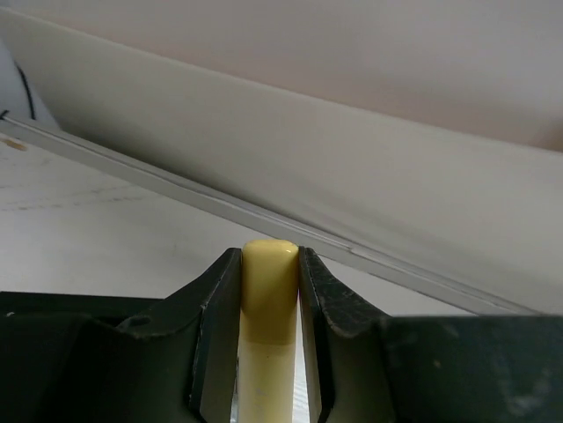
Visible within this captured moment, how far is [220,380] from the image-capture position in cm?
9.0

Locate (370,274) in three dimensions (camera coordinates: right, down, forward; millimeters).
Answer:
(124, 83, 493)

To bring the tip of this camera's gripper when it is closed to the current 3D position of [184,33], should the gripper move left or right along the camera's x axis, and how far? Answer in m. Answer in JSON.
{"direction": "left", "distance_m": 0.090}

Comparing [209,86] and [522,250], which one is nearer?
[209,86]

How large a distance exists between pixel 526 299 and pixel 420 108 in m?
0.40

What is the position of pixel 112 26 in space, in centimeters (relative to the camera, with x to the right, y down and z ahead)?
(-17.6, -19.4, 34.9)

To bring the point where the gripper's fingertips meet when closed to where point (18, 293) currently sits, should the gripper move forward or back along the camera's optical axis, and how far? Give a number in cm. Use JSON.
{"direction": "forward", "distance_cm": 8.6}

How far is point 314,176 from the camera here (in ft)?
1.41

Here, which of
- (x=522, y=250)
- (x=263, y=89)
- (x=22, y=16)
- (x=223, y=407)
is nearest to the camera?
(x=223, y=407)

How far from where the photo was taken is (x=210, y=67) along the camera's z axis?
34.9 cm

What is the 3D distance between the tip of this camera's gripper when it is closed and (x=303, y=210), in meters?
0.35

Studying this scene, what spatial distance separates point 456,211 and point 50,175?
495 mm

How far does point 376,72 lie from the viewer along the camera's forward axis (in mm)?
298

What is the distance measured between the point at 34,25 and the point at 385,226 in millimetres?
482

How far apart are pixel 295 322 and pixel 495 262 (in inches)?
17.23

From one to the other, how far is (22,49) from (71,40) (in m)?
0.09

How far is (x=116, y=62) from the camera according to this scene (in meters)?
0.38

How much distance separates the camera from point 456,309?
0.51 m

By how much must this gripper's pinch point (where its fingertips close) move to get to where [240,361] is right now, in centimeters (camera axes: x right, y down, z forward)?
(-1.2, 4.2, -1.2)

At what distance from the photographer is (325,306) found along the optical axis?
83 mm

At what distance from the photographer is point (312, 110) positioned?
1.132 feet

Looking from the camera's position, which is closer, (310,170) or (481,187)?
(481,187)

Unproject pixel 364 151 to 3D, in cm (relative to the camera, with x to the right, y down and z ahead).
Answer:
(8.7, -7.0, 36.9)

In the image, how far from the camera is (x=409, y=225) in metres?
0.45

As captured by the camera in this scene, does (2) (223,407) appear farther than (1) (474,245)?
No

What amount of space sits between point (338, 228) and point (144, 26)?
0.34m

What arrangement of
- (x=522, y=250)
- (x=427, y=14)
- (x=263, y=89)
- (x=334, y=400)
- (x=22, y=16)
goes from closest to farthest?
(x=334, y=400), (x=427, y=14), (x=263, y=89), (x=22, y=16), (x=522, y=250)
